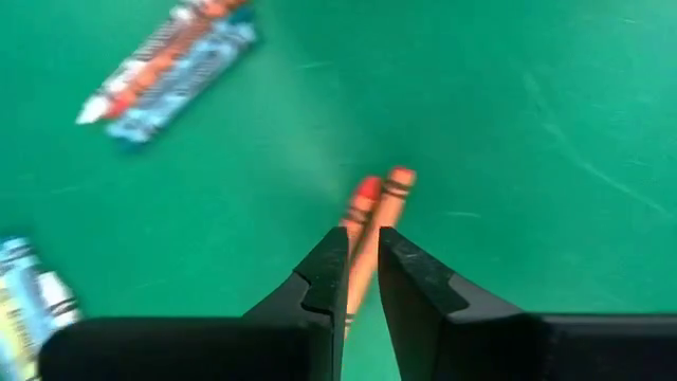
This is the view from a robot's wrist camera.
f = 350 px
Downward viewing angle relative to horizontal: 80°
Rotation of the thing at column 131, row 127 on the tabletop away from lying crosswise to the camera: 38°
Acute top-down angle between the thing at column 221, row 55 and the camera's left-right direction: 38°
